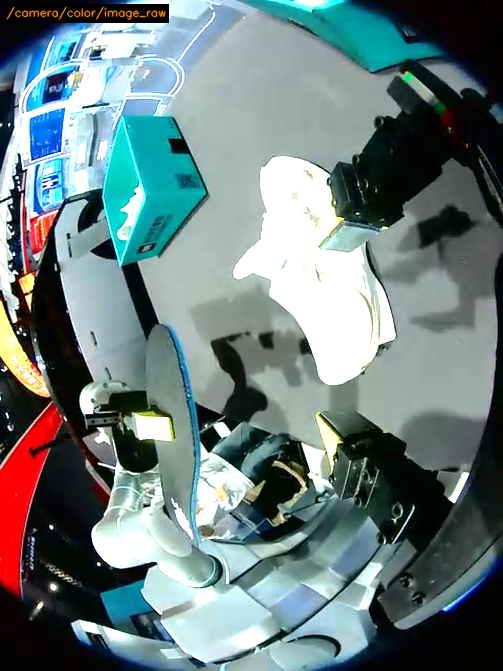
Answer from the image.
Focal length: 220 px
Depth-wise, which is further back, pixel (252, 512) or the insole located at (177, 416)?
Pixel (252, 512).
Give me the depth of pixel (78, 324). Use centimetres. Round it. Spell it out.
One hundred ninety-eight centimetres.
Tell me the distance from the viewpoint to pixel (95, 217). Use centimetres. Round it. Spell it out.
Two hundred seven centimetres.
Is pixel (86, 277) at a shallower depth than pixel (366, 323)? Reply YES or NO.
NO.
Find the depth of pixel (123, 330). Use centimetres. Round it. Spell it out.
Two hundred twenty-eight centimetres.
